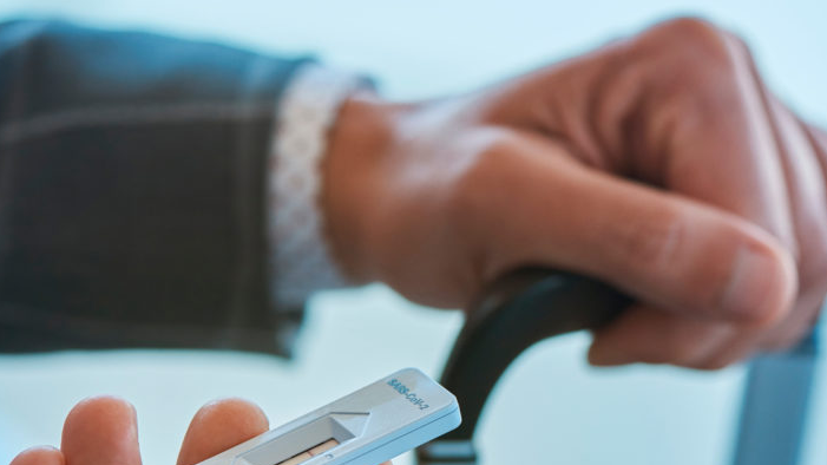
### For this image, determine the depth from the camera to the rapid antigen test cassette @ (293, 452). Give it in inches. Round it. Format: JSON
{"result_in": 9}

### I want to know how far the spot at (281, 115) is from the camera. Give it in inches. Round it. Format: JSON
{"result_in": 15}

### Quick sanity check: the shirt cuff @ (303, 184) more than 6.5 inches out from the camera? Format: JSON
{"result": true}

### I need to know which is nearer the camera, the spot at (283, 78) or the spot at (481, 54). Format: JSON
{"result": "spot at (283, 78)"}

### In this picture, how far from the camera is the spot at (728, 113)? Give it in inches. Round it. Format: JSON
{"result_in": 13}

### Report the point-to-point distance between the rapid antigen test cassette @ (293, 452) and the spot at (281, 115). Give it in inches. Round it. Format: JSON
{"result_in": 7}

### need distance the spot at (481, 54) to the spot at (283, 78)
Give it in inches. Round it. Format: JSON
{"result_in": 6}

